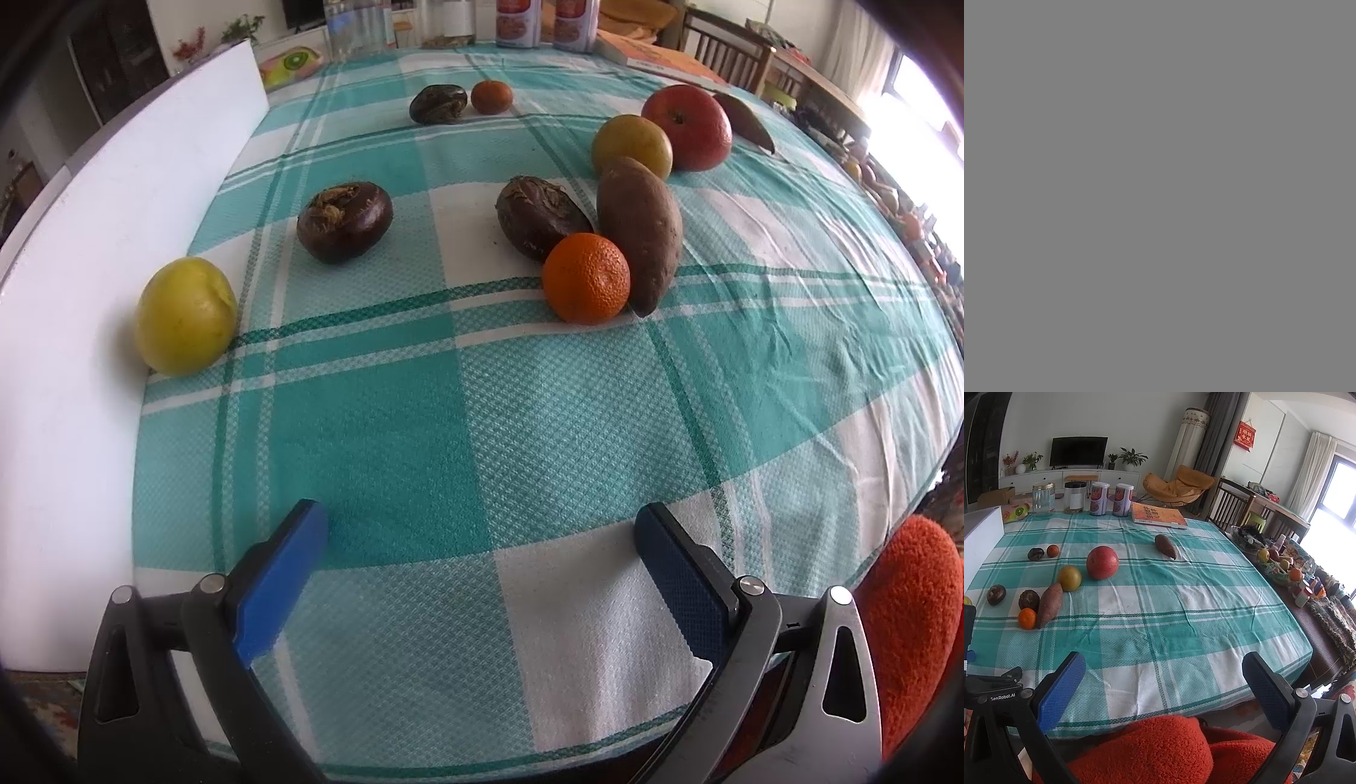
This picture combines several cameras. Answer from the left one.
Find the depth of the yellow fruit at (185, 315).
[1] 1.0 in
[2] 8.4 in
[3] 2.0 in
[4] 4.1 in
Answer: [4] 4.1 in
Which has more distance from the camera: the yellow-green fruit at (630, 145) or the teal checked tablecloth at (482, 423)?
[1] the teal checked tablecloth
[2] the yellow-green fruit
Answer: [2] the yellow-green fruit
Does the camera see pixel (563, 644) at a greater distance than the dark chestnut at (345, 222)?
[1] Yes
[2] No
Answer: [2] No
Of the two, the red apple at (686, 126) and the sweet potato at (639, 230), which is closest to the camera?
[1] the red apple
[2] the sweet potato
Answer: [2] the sweet potato
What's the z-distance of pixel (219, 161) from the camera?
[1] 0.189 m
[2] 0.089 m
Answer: [1] 0.189 m
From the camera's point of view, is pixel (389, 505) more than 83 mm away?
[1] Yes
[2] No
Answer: [1] Yes
